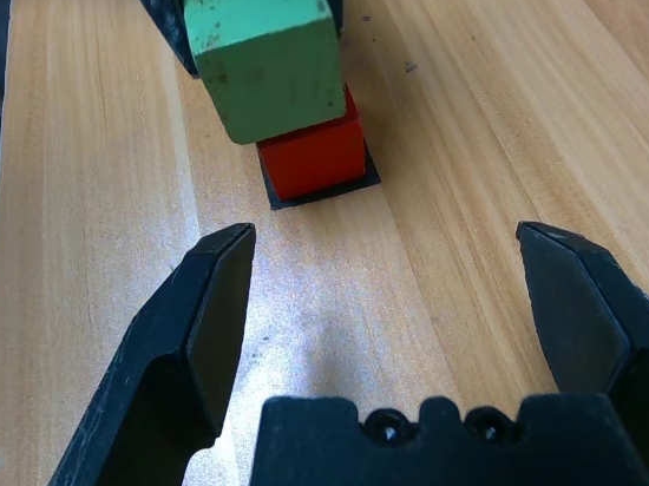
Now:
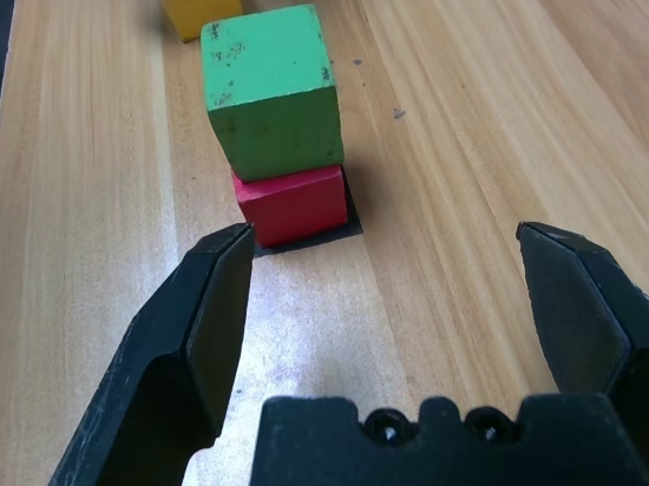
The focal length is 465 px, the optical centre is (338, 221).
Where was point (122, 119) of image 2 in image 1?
[131, 81]
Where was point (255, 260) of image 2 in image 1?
[274, 212]
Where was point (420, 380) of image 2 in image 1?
[445, 320]
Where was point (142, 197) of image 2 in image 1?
[157, 156]
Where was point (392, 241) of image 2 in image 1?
[410, 189]
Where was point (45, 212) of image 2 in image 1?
[60, 175]
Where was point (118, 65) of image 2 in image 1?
[124, 29]
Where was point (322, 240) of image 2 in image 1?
[340, 190]
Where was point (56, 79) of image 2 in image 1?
[61, 44]
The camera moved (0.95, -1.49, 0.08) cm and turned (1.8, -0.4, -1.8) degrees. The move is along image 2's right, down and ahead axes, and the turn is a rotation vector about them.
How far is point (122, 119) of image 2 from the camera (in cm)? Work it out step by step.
Same point in image 1: (131, 81)
Lens distortion: small
Without the rotation = (131, 81) rotated by (-1.8, 0.4, 1.8) degrees = (141, 91)
Parallax in y = 91 - 119 = -28 px
Pixels from centre = 91 - 221 = -130 px
Depth = (focal length * move down - pixels from centre * move ahead) / parallax = (465 * (-1.49) - (-130) * 0.08) / (-28) = (-692.85 - (-10.4)) / (-28) = -682.45 / (-28) = 24.4 cm
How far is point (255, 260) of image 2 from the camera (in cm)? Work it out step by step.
Same point in image 1: (274, 212)
Lens distortion: small
Without the rotation = (274, 212) rotated by (-1.8, 0.4, 1.8) degrees = (277, 225)
Parallax in y = 225 - 260 = -35 px
Pixels from centre = 225 - 221 = 4 px
Depth = (focal length * move down - pixels from centre * move ahead) / parallax = (465 * (-1.49) - 4 * 0.08) / (-35) = (-692.85 - 0.32) / (-35) = -693.17 / (-35) = 19.8 cm
